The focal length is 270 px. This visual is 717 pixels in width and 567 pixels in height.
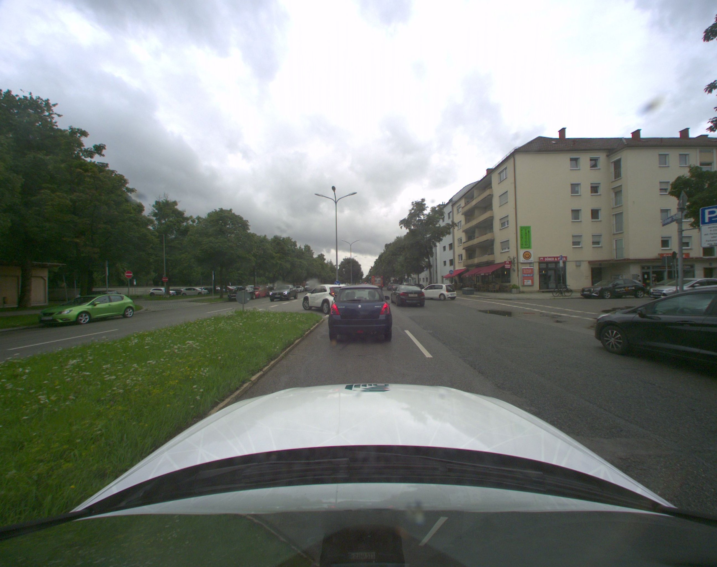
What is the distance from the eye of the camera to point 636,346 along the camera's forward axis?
5351 millimetres

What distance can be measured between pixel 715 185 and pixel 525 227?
16594mm

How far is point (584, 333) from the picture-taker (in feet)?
26.5

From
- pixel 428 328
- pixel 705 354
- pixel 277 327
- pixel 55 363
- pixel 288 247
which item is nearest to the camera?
pixel 705 354

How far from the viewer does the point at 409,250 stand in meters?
35.4

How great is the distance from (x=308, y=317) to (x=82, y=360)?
5908mm

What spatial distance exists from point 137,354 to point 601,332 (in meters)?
9.36

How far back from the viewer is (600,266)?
29177 mm

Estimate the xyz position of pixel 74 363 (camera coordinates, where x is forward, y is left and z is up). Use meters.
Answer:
(4.58, 4.93, -1.38)

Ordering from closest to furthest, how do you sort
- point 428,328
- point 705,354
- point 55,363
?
point 705,354 → point 55,363 → point 428,328

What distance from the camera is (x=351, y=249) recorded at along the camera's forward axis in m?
56.4

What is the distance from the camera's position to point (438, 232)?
3309 centimetres

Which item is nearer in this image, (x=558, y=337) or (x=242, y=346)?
(x=242, y=346)

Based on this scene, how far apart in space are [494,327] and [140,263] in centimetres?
4729

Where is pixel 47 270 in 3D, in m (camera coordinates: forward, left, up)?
(25.03, 29.50, 1.03)

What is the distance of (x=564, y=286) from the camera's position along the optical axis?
2313cm

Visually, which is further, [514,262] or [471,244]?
[471,244]

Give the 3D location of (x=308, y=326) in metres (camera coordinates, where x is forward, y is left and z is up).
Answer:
(8.35, 1.72, -1.38)

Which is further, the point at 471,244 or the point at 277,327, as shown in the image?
the point at 471,244

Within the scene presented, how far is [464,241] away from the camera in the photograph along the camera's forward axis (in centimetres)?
4291

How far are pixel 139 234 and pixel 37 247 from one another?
36.0 feet

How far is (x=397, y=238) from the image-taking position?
60132 mm

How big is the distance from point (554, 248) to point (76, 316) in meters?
37.5
